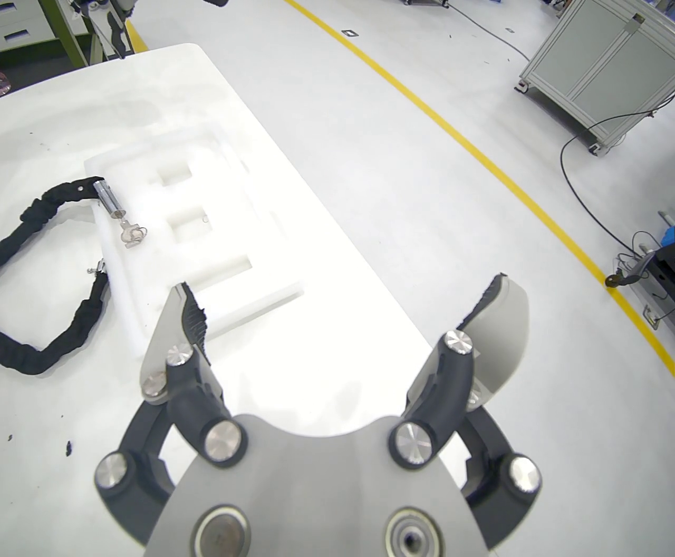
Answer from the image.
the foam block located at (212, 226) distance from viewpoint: 1 ft.
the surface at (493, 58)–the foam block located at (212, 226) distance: 12 ft.
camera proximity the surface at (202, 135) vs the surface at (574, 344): The surface at (202, 135).
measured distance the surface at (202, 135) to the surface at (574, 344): 5 ft.
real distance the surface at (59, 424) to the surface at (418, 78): 8 ft.
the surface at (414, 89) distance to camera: 6 ft.
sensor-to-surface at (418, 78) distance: 6 ft.
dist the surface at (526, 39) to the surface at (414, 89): 9 ft.
